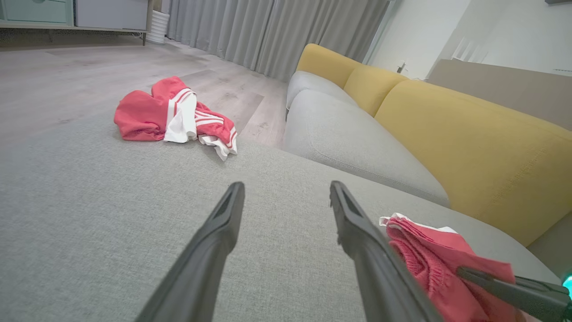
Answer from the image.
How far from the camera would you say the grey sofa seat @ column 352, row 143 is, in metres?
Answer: 0.748
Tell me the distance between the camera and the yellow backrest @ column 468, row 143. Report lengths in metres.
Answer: 0.793
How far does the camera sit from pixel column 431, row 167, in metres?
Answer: 0.927
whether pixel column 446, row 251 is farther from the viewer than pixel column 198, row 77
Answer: No
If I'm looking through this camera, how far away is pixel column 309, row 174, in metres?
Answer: 0.416
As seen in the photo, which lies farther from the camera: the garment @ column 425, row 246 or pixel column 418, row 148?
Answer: pixel column 418, row 148
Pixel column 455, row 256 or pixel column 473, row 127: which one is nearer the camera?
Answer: pixel column 455, row 256
